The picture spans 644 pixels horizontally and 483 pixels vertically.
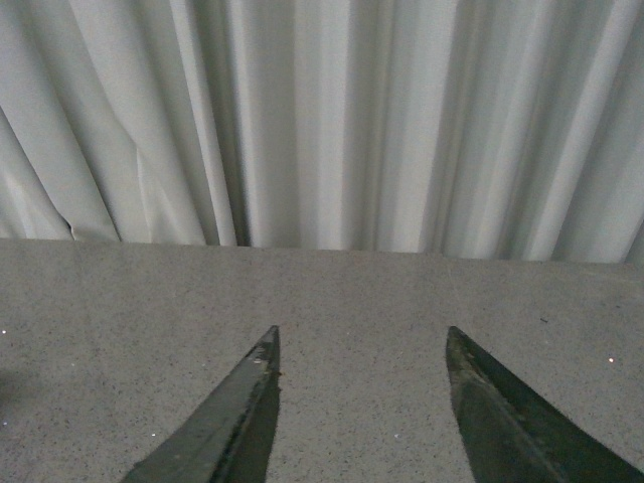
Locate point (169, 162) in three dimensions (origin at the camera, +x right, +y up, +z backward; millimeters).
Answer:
(-237, 130, -620)

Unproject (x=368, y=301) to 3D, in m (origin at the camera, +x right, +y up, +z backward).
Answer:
(0.066, -0.078, -0.571)

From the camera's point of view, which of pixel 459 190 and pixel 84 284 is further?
pixel 459 190

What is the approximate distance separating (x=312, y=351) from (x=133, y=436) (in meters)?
0.207

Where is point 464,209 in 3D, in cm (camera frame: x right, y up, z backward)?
(24.5, 6.3, -69.1)

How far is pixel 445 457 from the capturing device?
14.62 inches

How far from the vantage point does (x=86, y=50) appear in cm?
56.2

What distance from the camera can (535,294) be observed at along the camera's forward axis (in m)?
0.591

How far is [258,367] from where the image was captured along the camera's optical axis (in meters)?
0.081

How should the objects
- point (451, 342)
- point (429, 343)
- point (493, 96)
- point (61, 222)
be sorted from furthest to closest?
point (61, 222)
point (493, 96)
point (429, 343)
point (451, 342)

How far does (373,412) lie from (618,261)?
0.539 m

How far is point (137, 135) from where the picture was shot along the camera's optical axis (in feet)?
1.924

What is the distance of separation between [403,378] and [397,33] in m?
0.461

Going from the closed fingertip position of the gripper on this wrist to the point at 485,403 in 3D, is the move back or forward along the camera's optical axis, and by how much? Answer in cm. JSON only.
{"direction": "back", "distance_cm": 2.2}

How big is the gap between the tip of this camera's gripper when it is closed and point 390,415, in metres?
0.351

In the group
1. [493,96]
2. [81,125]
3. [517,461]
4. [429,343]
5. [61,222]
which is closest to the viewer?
[517,461]

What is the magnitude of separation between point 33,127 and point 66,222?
18.5 cm

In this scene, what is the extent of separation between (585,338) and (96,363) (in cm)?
60.5

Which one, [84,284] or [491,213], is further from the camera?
[491,213]

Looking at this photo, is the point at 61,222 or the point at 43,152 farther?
the point at 61,222

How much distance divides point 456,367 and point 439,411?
36.6 cm

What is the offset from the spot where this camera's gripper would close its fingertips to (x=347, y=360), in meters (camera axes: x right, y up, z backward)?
(0.022, -0.113, -0.374)

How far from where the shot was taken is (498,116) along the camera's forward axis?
0.584 meters

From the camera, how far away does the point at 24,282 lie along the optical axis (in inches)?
23.73

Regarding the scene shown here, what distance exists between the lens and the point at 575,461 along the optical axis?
0.198 ft

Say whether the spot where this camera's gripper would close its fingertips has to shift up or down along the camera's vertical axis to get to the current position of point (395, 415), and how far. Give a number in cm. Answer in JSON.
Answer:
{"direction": "down", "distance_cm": 15.1}

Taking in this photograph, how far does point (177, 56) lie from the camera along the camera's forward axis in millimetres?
563
